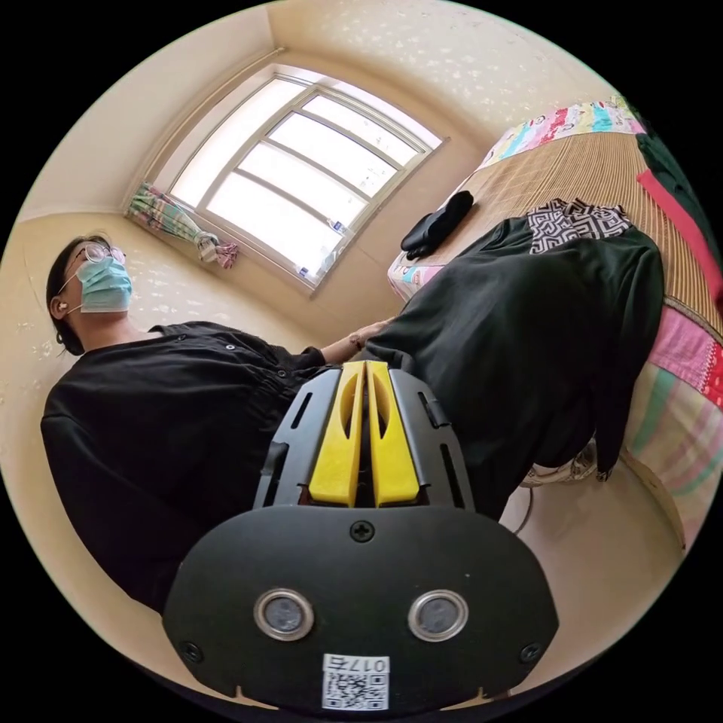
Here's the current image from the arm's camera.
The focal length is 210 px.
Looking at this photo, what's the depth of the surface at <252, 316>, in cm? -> 137.5 centimetres, roughly.
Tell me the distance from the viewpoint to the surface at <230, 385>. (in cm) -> I'd say 26.5 centimetres.
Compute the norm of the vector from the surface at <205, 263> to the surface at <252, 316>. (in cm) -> Estimated: 78.8 centimetres.
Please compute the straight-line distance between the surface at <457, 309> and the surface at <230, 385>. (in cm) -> That's roughly 36.0 centimetres.
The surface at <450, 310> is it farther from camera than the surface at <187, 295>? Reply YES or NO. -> NO
